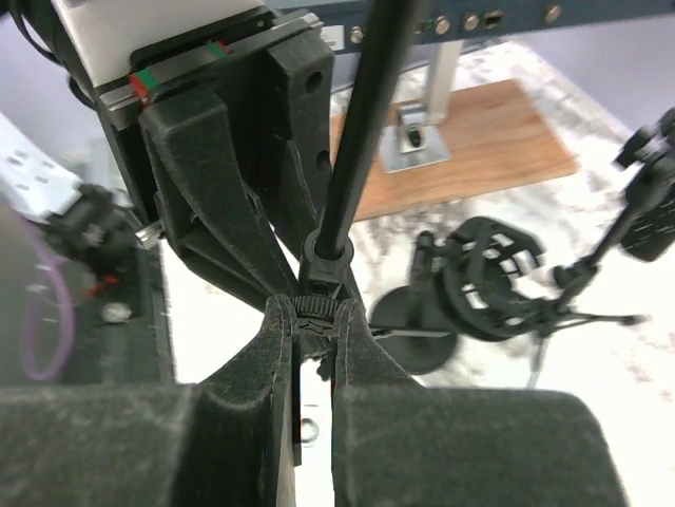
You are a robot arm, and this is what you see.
The gap from the gripper tips to the tripod stand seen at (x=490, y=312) is around 8.4in.
